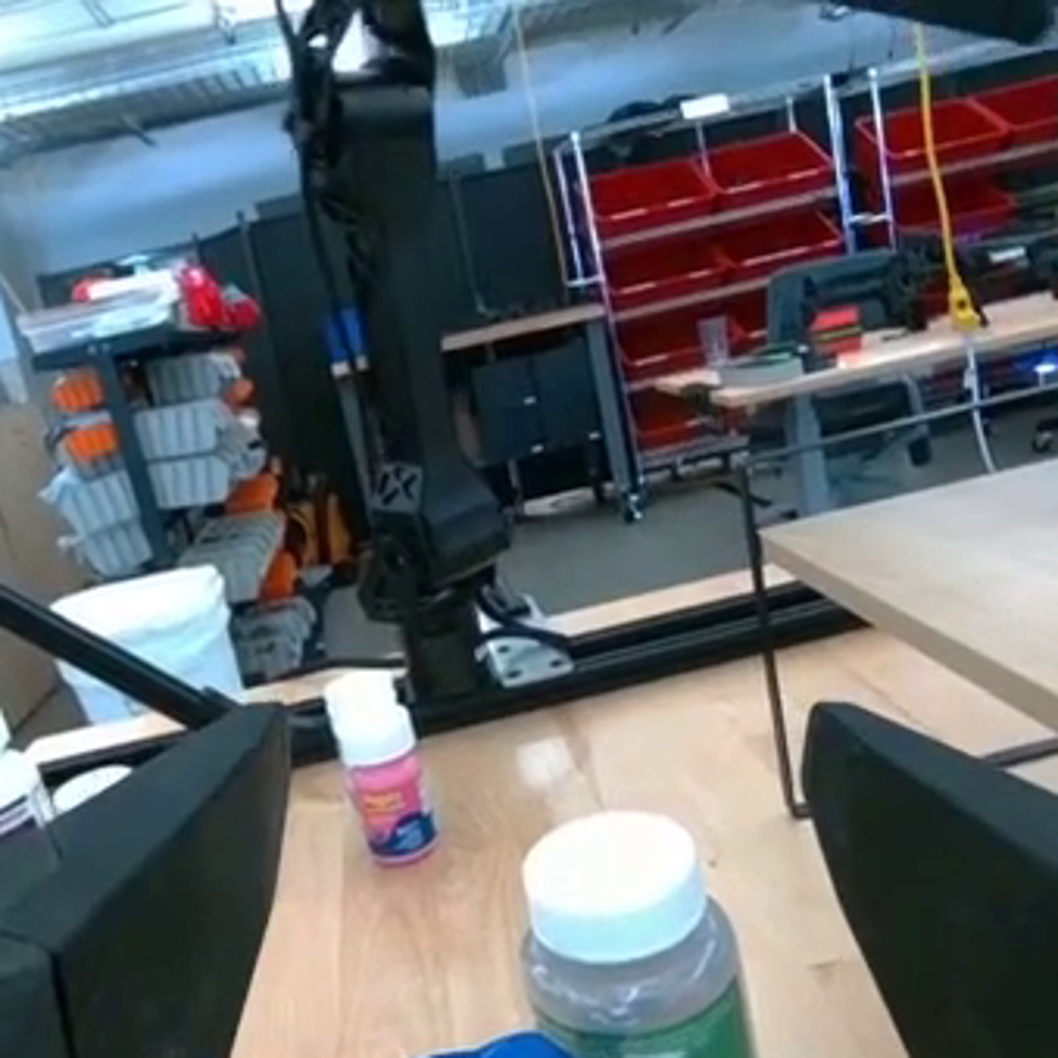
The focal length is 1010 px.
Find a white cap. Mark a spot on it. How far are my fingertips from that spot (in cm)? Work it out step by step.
Where the fingertips would meet: pixel (545, 739), depth: about 10.9 cm
White cap: pixel (625, 934), depth: about 26.7 cm
Ahead = object depth - fingertip depth = 26.7 - 10.9 = 15.8 cm
Right of the fingertips: about 3.7 cm
Down from the fingertips: about 7.9 cm
Distance = sqrt(ahead^2 + right^2 + down^2) = sqrt(15.8^2 + 3.7^2 + 7.9^2) = 18.0 cm
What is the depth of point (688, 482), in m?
4.18
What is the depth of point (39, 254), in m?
4.63
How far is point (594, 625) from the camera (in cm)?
78.3
